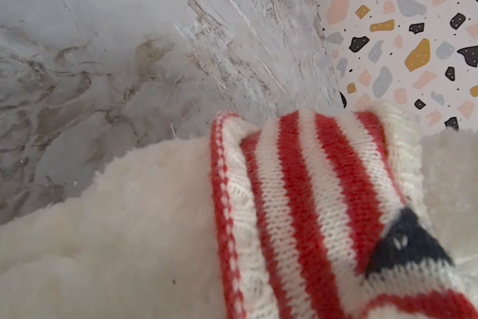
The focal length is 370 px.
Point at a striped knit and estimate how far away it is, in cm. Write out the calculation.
Position in the image: (340, 284)
Edges: (228, 311), (456, 278)
Span in pixels = √((456 - 228)² + (311 - 278)²) = 230 px
Actual span ≈ 5.9 cm
Depth = focal length × actual span / span in pixels = 370 × 5.9 / 230 = 9.5 cm
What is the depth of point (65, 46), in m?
0.280
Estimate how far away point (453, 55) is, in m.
0.718
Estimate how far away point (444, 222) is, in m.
0.117
